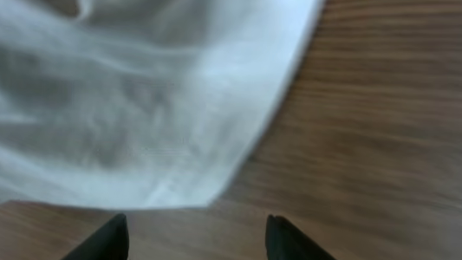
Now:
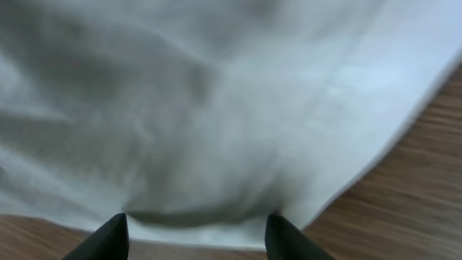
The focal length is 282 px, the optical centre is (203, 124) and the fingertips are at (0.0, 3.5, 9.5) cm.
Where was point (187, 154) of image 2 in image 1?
[126, 138]
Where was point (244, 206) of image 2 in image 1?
[174, 175]
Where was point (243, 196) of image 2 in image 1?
[172, 167]
